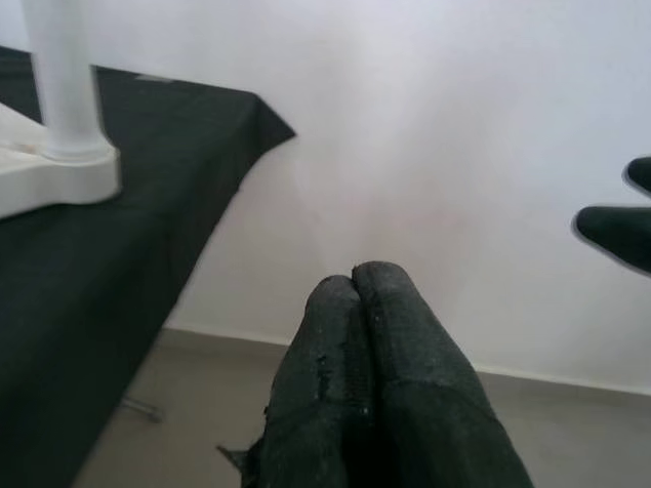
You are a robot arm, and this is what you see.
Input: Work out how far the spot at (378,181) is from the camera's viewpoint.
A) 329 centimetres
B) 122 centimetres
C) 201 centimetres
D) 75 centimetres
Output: D) 75 centimetres
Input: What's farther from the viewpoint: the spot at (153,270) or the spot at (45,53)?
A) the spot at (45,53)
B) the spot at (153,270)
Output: B) the spot at (153,270)
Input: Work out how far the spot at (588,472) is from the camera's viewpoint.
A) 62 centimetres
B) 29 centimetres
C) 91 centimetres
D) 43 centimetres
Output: C) 91 centimetres
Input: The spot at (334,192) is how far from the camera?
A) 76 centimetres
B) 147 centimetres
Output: A) 76 centimetres
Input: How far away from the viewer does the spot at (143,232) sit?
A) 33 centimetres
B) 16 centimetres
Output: A) 33 centimetres
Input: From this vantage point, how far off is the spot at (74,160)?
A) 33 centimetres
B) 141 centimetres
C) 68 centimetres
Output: A) 33 centimetres
